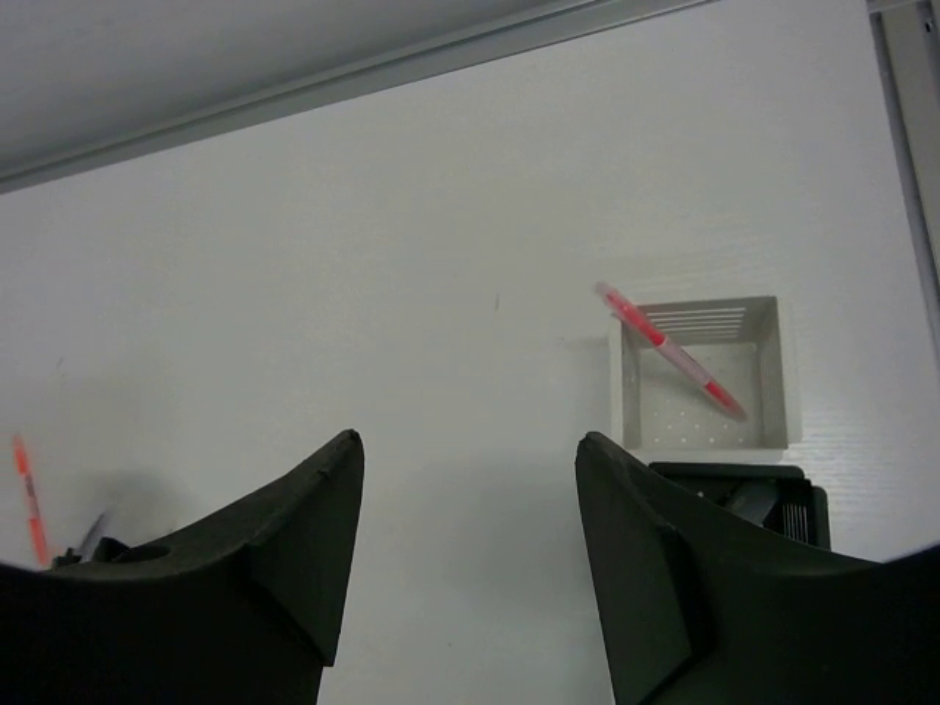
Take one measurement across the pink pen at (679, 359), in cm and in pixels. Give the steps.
True span ≈ 13.3 cm
Endpoints: (597, 285), (744, 418)
Span in pixels = √((744 − 597)² + (418 − 285)²) = 198 px
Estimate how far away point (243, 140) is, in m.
0.565
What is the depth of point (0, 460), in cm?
59.1
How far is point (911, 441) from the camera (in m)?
0.334
